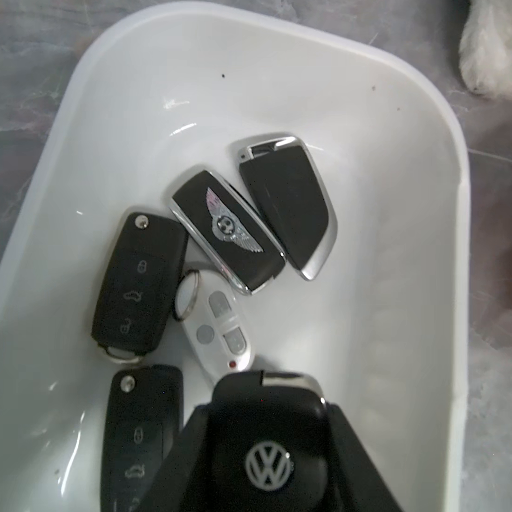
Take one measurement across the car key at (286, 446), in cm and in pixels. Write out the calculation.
True size ≈ 3.0 cm
Edges: (208, 446), (330, 446)
Size in pixels = 330 − 208 = 122 px
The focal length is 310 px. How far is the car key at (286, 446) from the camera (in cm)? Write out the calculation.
Distance = focal length × true size / size in pixels = 310 × 3.0 / 122 = 7.6 cm
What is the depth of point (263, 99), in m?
0.170
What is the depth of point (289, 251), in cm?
16.8
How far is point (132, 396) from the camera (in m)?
0.141
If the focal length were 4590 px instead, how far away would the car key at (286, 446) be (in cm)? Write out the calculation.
Distance = focal length × true size / size in pixels = 4590 × 3.0 / 122 = 112.9 cm
